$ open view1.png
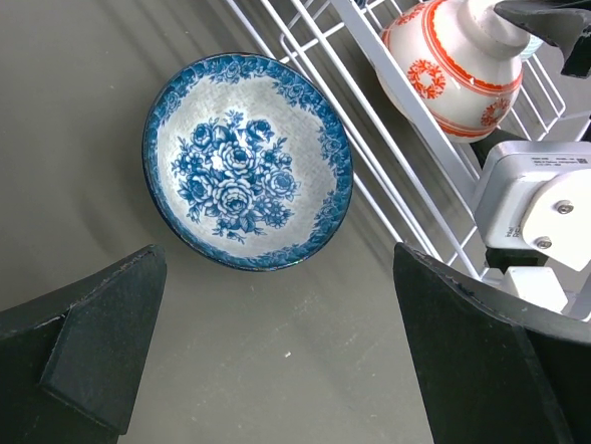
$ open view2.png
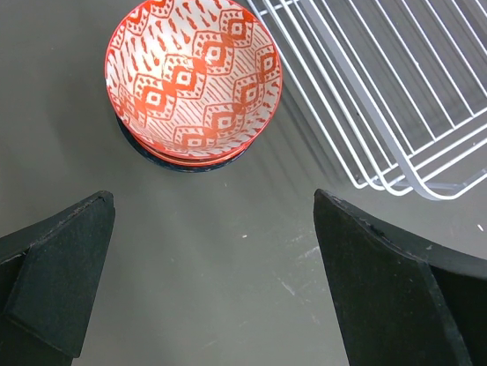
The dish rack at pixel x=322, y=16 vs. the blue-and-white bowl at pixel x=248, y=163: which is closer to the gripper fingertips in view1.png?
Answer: the blue-and-white bowl
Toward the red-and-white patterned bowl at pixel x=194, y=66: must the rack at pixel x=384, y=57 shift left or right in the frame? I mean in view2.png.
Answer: left
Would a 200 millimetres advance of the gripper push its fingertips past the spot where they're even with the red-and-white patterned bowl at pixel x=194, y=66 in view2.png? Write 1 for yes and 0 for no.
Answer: 1
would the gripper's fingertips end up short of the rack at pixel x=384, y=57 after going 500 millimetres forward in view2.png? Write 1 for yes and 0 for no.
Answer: 0
